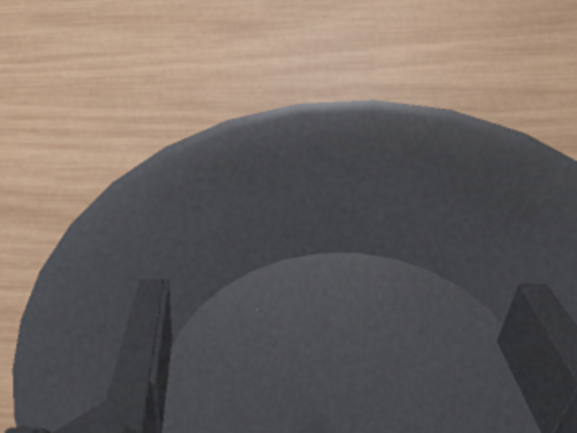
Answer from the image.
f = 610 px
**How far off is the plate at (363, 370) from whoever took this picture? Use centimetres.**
approx. 20.2 centimetres

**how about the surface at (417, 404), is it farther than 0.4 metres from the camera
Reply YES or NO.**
NO

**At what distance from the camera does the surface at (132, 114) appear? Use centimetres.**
approx. 18.6 centimetres

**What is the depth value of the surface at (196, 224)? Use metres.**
approx. 0.182 metres

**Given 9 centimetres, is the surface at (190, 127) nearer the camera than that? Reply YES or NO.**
NO

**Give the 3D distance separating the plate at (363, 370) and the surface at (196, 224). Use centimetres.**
approx. 7.4 centimetres

